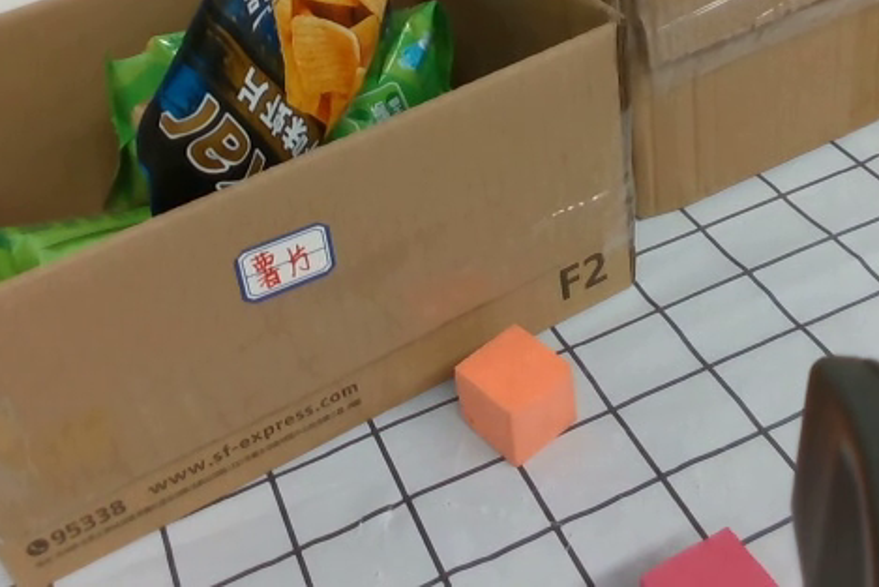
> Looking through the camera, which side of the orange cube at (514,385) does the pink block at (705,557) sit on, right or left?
right
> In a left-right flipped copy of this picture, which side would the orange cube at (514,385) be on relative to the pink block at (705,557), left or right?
right
